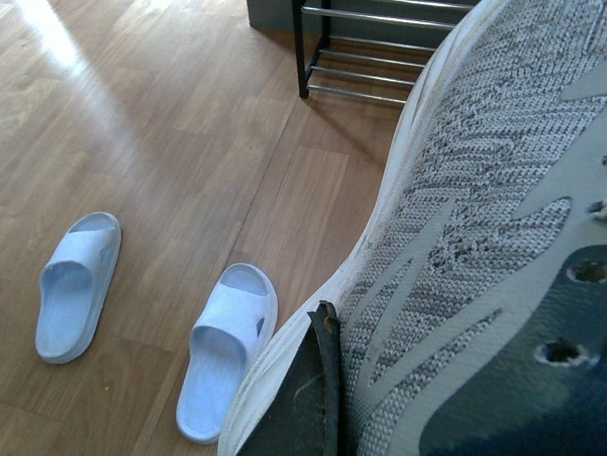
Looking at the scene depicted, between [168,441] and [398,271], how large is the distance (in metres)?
0.522

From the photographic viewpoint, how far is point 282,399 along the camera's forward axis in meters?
0.066

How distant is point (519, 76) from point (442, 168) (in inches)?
1.24

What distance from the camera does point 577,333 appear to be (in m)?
0.053

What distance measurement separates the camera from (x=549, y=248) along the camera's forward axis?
66mm

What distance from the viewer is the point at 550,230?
0.224ft

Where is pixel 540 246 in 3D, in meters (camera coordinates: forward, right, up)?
(0.067, 0.040, -0.003)

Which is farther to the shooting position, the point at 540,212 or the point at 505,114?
the point at 505,114

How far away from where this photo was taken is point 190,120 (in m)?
0.796

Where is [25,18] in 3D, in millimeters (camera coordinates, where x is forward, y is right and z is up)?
(1078, -753, 566)

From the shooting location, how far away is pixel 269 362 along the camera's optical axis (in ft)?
0.421

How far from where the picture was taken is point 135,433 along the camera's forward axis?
509 mm

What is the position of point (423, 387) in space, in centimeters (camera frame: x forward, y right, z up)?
(6.2, 1.9, -2.5)

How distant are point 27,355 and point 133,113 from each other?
1.618 feet

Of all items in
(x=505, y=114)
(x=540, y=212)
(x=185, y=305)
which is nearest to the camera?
(x=540, y=212)

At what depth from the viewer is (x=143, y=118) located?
81.6 cm

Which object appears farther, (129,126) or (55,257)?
(129,126)

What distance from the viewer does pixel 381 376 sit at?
0.236 feet

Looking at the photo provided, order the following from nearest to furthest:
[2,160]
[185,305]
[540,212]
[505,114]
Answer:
[540,212] < [505,114] < [185,305] < [2,160]

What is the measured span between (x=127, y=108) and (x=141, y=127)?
7.7 centimetres

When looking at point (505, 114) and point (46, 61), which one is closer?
point (505, 114)

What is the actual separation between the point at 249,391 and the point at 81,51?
43.69 inches

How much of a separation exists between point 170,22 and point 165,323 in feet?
2.573
